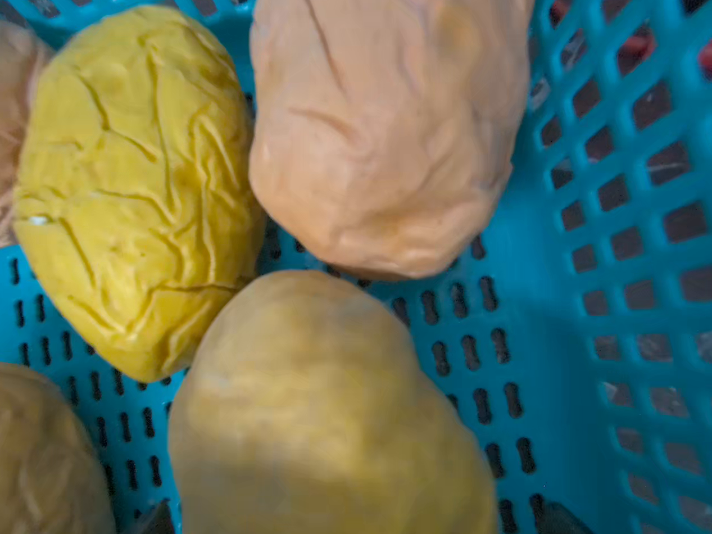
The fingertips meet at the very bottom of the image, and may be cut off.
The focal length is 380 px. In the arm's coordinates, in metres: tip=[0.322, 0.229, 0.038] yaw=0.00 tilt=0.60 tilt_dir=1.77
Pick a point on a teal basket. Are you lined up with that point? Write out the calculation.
Teal basket: pixel (657, 267)
Where the gripper would land if it went straight down: (356, 522)
Error right in the picture ≈ 0.063 m
Error up in the picture ≈ 0.056 m
Picture right, in the arm's axes = (cos(yaw), sin(yaw)) = (cos(0.00), sin(0.00)) = (1.000, 0.000)
Picture up, in the arm's axes = (-sin(yaw), cos(yaw)) = (0.000, 1.000)
Move = error right × picture right + error up × picture up = 0.063 × (1.000, 0.000) + 0.056 × (0.000, 1.000) = (0.063, 0.056) m
Goal = tip + move = (0.322, 0.229) + (0.063, 0.056) = (0.385, 0.285) m
Length of the move = √(0.063² + 0.056²) = 0.084 m
Lined up (within 0.02 m)? 0.084 ≥ 0.02, so no
